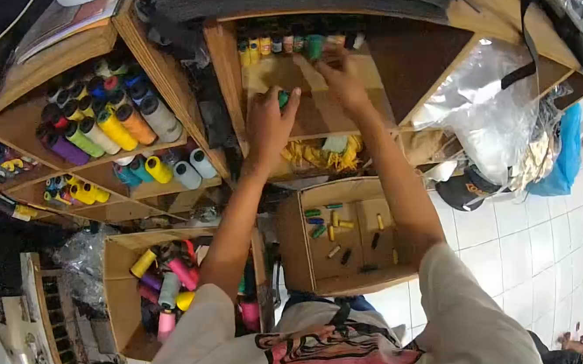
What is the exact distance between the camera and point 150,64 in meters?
0.303

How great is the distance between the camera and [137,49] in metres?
0.265

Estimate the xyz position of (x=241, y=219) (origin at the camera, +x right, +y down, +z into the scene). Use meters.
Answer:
(-0.074, 0.055, 0.395)

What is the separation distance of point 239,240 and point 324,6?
12.82 inches

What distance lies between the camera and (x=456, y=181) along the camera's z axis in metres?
1.312

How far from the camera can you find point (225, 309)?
340mm

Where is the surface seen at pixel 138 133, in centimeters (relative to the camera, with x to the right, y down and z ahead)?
(-28.0, -9.2, 43.2)

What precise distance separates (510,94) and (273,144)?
56.5cm

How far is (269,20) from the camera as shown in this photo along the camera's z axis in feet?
1.750

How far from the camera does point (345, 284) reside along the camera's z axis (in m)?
0.891

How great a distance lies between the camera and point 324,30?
546 millimetres

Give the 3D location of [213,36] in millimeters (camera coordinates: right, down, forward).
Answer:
(-91, -172, 274)

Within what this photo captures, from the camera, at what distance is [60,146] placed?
37.4 centimetres

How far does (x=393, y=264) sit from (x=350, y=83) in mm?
714

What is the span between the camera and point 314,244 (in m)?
0.934

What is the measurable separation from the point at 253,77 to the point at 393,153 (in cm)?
35.4
